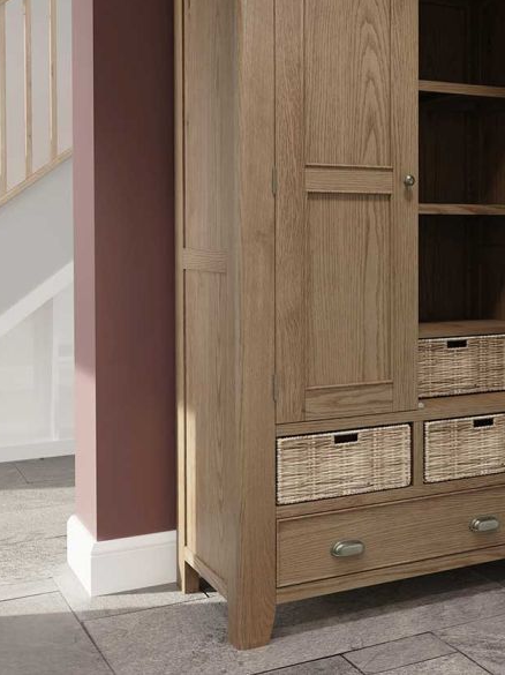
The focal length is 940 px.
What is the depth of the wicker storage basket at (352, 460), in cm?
272.1
